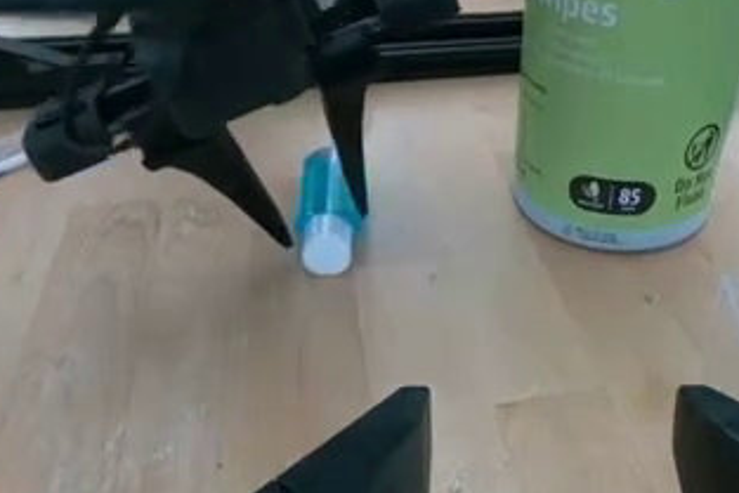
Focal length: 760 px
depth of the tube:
368mm
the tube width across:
31mm
